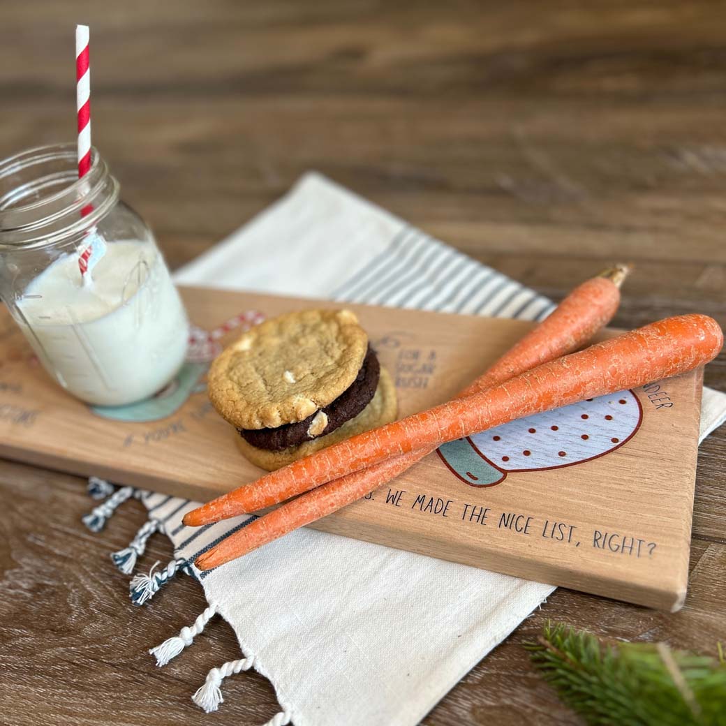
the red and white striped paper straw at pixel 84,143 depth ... 0.49 m.
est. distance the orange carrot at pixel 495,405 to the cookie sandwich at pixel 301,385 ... 0.09 m.
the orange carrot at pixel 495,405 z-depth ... 0.48 m.
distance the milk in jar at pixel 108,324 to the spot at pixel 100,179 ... 0.07 m.
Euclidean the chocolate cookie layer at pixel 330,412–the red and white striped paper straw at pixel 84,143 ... 0.16 m.
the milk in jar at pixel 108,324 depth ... 0.50 m.
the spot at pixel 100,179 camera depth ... 0.51 m.
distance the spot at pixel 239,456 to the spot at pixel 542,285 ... 0.20 m.
